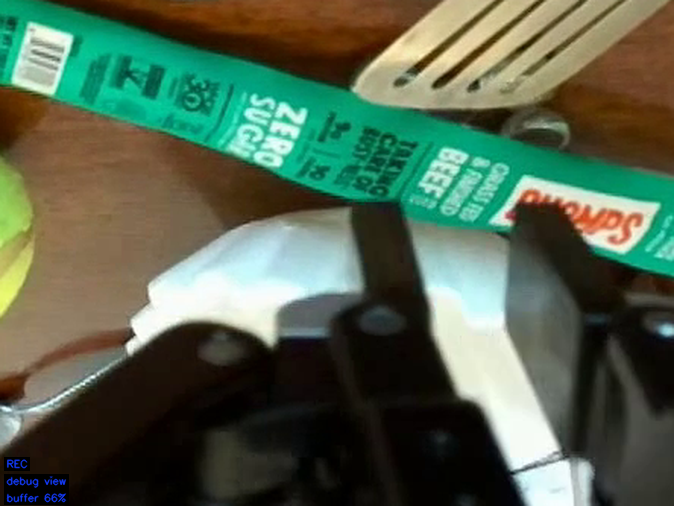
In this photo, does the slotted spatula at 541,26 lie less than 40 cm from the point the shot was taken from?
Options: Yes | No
Yes
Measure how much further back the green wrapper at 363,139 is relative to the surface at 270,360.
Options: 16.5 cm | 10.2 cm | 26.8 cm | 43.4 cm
16.5 cm
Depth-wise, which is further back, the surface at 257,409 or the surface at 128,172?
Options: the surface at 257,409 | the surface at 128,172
the surface at 128,172
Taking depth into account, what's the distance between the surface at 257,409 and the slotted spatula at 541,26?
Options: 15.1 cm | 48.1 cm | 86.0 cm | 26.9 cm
15.1 cm
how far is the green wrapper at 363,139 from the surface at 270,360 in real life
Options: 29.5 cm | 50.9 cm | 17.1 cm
17.1 cm
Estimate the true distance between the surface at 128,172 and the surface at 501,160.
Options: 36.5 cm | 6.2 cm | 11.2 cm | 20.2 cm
11.2 cm
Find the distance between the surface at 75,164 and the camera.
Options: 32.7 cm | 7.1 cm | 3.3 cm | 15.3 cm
32.7 cm
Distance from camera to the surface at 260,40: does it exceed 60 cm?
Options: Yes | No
No
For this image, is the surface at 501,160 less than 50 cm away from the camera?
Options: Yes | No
Yes
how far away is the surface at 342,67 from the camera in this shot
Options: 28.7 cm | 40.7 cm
28.7 cm
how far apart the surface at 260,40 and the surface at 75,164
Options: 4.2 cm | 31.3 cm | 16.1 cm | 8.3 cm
8.3 cm
